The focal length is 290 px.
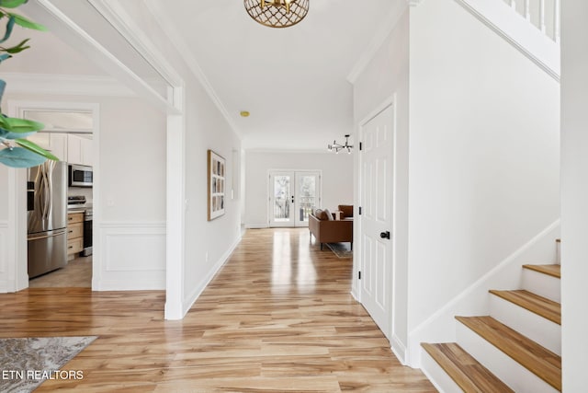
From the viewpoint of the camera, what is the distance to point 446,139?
6.49ft

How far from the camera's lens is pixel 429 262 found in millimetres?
1992

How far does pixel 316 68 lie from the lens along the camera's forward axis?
3.15 meters

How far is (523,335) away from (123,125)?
4232mm

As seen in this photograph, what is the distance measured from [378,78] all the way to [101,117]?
3210mm

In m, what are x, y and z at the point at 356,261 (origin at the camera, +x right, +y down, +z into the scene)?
(0.69, 0.71, 3.14)

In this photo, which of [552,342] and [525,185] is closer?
[552,342]

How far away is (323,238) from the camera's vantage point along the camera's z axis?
5.75 metres

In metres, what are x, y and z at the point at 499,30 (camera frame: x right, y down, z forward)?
(1.29, -1.04, 1.79)

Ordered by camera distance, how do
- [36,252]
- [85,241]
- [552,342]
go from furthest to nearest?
1. [85,241]
2. [36,252]
3. [552,342]

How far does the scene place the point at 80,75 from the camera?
10.8 ft

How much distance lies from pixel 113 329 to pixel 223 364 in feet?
3.86

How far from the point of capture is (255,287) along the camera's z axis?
3541mm

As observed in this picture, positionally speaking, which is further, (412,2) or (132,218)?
(132,218)

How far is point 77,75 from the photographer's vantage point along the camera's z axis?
3.30m

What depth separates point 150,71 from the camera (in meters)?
2.35

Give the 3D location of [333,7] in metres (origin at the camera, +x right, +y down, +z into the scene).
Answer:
(0.30, -1.42, 2.17)

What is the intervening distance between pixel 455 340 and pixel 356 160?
6.10 feet

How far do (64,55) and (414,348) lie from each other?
4009 mm

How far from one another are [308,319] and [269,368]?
76 centimetres

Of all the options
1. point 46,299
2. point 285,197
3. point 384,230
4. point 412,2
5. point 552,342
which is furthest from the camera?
point 285,197

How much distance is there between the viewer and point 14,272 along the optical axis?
3381 millimetres

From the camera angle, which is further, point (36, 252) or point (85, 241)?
point (85, 241)
